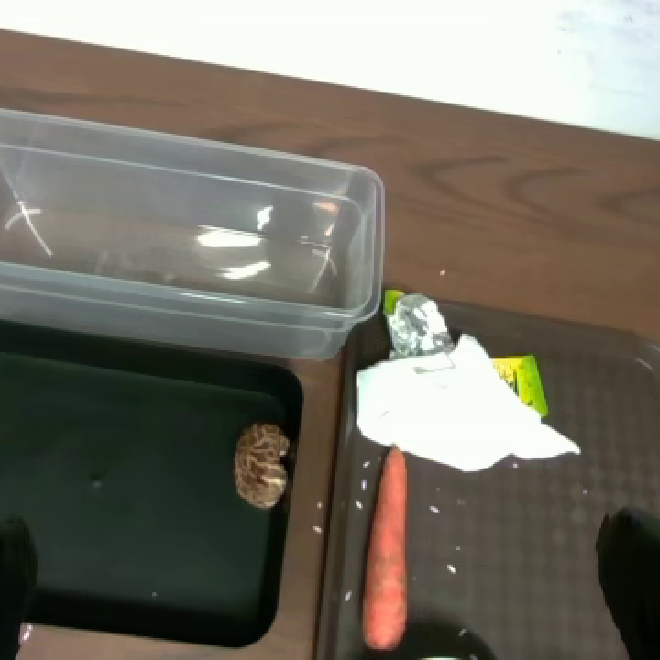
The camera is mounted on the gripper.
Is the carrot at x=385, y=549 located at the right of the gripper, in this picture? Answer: Yes
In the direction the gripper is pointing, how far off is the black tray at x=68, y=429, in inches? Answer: 11in
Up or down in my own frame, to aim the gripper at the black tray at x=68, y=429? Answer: Down
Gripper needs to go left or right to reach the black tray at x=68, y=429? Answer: Left
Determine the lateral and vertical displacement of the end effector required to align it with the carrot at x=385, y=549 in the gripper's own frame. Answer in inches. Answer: Right: 2in, down: 9in
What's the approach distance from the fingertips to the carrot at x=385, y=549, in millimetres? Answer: 225mm
